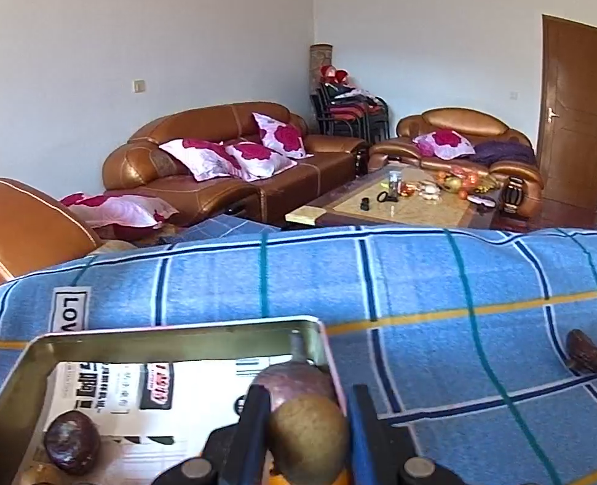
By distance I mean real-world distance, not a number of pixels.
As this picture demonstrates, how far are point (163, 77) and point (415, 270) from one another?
274.4cm

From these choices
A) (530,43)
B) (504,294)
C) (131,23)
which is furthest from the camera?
(530,43)

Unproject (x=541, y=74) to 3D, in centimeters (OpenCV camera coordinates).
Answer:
(251.0, -190.8, 310.4)

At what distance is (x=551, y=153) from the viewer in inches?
131.74

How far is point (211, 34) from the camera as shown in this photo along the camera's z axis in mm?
2764

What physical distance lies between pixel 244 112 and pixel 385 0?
2308 mm

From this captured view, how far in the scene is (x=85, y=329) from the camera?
249 mm

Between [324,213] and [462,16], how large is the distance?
339.2 centimetres

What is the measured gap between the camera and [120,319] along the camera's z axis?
0.832ft

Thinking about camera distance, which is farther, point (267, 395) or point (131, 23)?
point (131, 23)

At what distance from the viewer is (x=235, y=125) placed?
9.162 feet

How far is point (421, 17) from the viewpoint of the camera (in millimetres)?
3481

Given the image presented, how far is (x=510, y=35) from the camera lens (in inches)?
122.57

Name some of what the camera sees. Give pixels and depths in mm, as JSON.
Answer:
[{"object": "brownish-green round fruit", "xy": [309, 439], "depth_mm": 93}, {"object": "open pink metal tin", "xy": [171, 340], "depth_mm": 227}]

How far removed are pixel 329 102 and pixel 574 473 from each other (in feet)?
13.01

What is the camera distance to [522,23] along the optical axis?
2.99m

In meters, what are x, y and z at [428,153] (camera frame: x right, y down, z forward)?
(1.127, -0.814, 3.133)

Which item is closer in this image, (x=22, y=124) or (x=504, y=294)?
(x=504, y=294)
